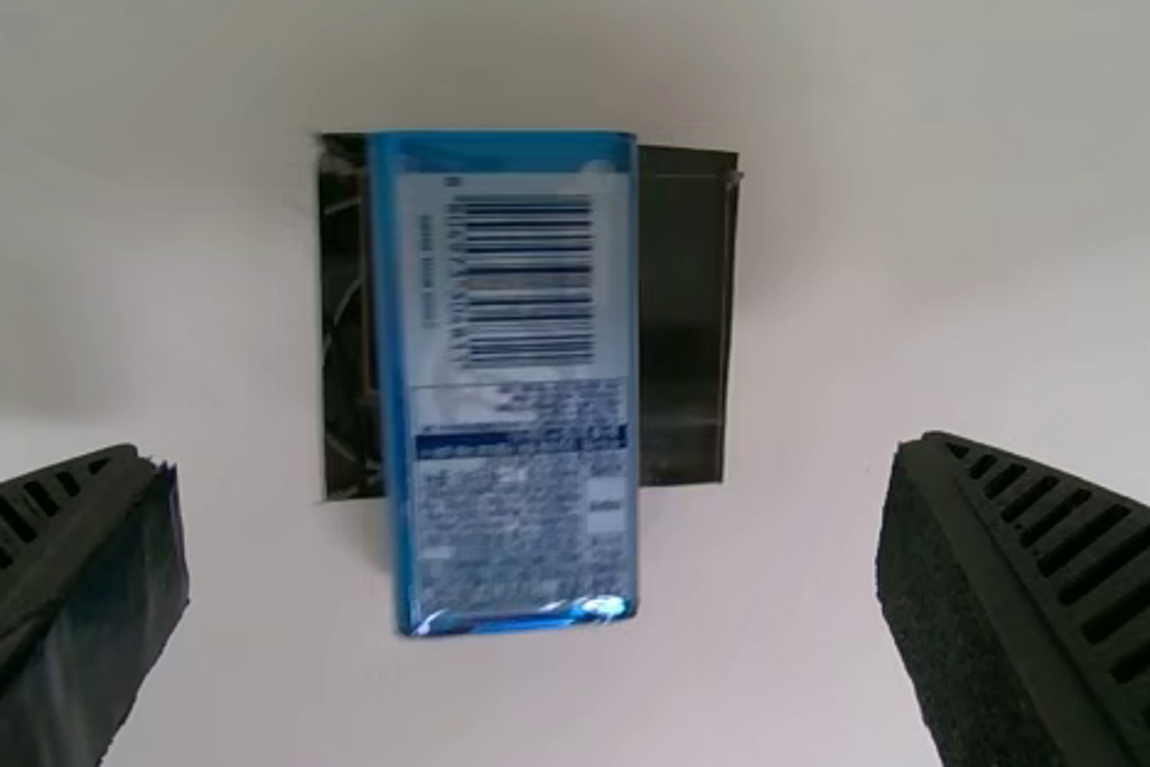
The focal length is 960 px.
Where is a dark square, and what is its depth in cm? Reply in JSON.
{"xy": [689, 325], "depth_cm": 16.8}
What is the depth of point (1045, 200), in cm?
17.6
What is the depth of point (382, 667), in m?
0.170
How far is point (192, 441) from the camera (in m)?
0.156
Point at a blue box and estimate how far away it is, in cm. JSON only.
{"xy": [517, 411], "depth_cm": 14.3}
